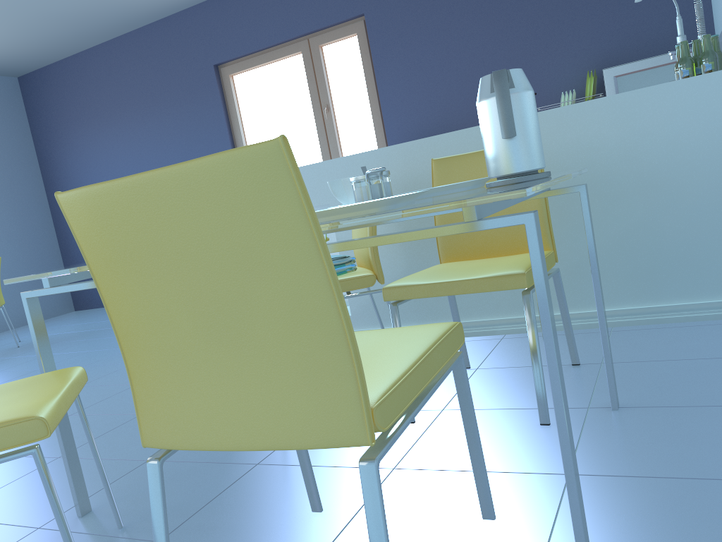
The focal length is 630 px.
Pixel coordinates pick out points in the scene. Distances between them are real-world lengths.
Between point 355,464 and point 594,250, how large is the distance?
760mm

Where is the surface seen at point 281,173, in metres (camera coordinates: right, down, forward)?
(-0.08, -0.10, 0.67)

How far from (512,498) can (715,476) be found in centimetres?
37

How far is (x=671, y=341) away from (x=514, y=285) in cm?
79

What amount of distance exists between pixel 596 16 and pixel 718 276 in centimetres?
261

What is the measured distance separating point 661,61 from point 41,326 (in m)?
3.55

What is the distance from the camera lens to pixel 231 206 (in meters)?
0.69

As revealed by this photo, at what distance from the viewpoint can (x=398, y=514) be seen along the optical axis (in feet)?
4.02

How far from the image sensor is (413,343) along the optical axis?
3.23ft

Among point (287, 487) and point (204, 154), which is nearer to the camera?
point (287, 487)

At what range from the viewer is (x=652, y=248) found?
2146mm

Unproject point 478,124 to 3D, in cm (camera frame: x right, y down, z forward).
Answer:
(85, -106, 451)

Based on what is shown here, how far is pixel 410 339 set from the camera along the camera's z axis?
1010mm

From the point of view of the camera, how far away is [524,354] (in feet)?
6.93

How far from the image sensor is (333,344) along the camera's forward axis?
0.73 m

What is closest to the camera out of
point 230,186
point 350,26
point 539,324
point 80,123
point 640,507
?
point 230,186

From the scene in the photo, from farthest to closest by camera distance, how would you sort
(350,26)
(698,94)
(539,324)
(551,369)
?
(350,26) > (539,324) > (698,94) > (551,369)

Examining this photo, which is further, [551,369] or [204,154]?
[204,154]

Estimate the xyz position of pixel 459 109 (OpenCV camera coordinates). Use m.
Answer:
(0.72, -1.17, 4.55)

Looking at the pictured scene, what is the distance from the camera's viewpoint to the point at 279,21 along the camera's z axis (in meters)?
5.05

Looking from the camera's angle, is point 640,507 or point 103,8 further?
point 103,8

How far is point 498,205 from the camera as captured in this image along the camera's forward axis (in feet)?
3.48

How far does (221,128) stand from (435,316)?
3.62 metres
